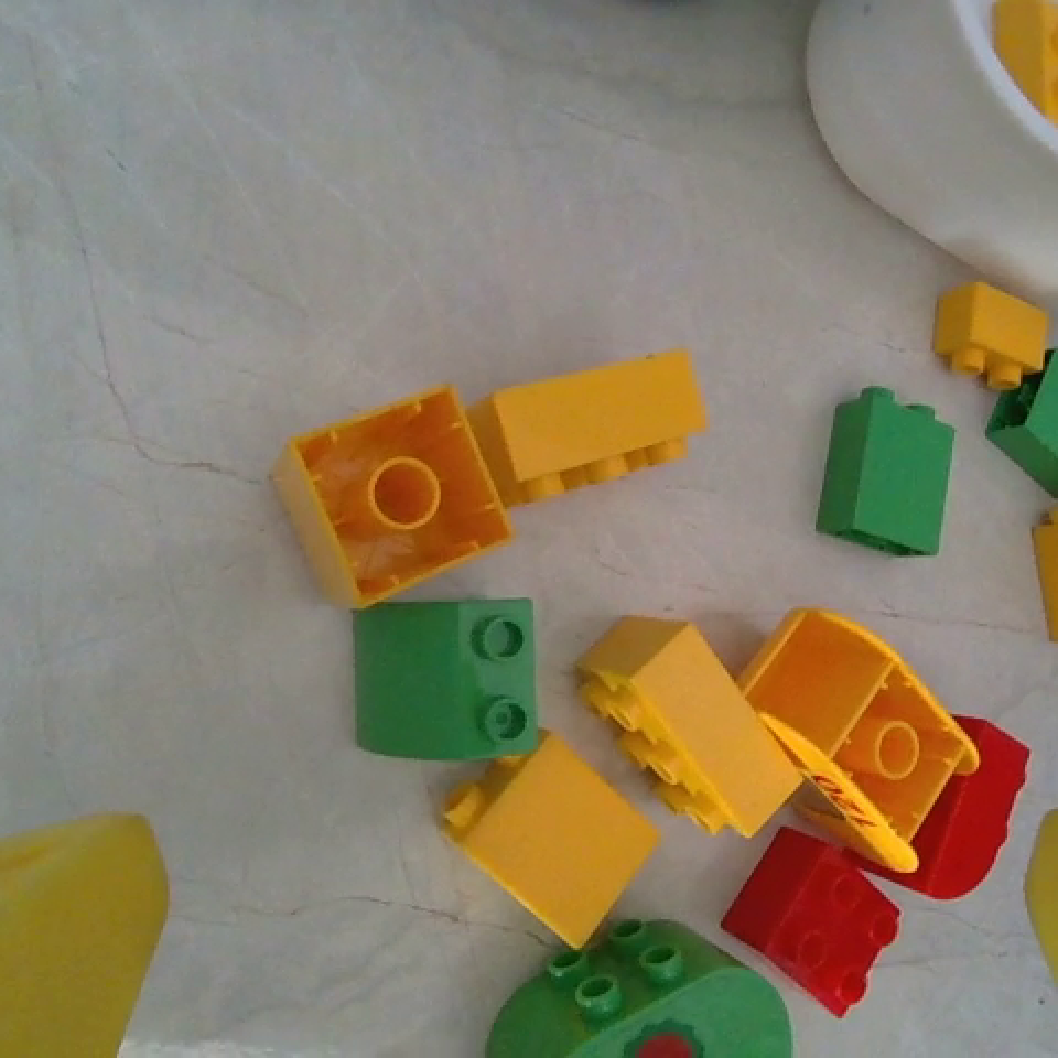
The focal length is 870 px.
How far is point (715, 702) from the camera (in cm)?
18.9
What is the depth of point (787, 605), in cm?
23.8
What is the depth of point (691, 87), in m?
0.236
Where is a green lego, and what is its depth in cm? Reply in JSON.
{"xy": [651, 992], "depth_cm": 18.2}
